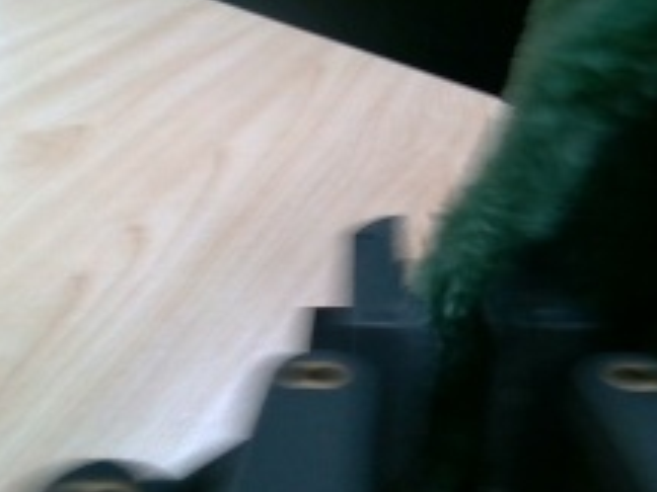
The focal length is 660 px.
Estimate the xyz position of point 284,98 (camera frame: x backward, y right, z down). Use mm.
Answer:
(-373, -24, -82)

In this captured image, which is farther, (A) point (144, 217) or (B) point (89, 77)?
(B) point (89, 77)

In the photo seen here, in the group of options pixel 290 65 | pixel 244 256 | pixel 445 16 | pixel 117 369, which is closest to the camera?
pixel 117 369

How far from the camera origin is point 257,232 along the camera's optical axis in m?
0.28

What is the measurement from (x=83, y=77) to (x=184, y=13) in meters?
0.10

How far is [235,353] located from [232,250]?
0.06 meters

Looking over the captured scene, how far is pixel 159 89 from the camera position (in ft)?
1.18

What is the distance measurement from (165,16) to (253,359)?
0.926ft

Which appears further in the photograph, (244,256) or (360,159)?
(360,159)

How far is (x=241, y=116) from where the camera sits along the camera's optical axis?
1.153 feet

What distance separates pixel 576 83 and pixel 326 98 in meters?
0.30

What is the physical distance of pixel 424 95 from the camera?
1.318 feet

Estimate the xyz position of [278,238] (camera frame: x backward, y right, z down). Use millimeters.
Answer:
(-282, -21, -3)

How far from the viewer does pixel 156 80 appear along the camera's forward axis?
36.7 cm

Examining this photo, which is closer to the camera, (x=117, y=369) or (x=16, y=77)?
(x=117, y=369)

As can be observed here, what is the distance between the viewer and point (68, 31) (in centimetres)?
39.6

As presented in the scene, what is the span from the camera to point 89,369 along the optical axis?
0.721ft

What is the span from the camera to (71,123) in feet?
1.07

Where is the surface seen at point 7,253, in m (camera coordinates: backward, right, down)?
(-0.255, -0.121, 0.003)

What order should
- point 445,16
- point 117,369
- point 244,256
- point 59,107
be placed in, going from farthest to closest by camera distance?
point 445,16, point 59,107, point 244,256, point 117,369

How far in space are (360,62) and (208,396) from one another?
0.887ft

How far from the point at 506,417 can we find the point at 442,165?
27.4cm

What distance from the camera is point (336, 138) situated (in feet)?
1.15
